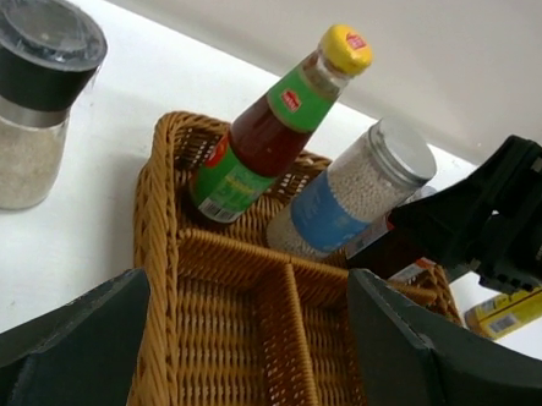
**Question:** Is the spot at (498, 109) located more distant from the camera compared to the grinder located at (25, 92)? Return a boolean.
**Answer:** True

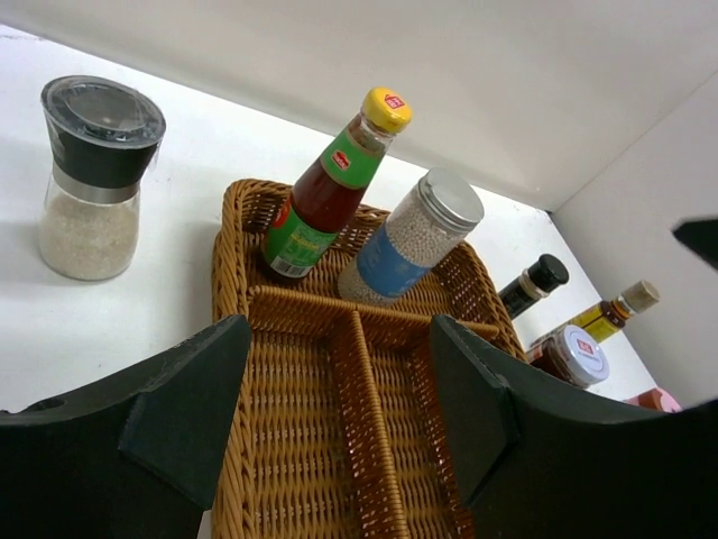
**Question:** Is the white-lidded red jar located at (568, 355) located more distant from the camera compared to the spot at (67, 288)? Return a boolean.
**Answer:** True

